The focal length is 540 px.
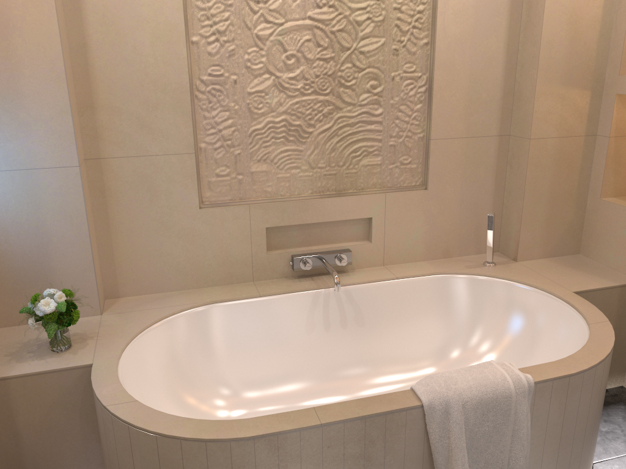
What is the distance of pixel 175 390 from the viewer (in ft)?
6.94

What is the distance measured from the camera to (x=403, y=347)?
2475 mm

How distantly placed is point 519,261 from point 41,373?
2126mm

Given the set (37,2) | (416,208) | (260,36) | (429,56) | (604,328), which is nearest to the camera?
(37,2)

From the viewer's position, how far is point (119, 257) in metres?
2.27

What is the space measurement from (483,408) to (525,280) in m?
1.00

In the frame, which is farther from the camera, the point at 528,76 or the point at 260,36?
the point at 528,76

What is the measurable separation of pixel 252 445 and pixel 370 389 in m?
1.00

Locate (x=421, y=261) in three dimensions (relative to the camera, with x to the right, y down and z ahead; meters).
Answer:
(0.54, 0.13, 2.68)

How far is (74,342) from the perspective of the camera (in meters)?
1.95

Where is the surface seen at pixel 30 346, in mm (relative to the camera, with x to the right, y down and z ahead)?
(-1007, 399, 1930)

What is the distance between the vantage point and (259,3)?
7.07 feet

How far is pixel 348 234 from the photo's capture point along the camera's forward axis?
257cm

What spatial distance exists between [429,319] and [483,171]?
0.77 metres

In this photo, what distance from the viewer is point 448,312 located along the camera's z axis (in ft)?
8.32

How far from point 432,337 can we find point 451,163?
0.82 m

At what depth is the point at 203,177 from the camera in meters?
2.29

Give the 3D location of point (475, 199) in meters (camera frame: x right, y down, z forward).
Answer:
(0.80, -0.17, 2.67)

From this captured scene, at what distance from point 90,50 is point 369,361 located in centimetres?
170

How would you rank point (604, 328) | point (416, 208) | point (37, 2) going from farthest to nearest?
point (416, 208), point (604, 328), point (37, 2)

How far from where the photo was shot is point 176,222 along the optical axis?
229cm

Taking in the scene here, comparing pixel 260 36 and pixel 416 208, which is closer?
pixel 260 36
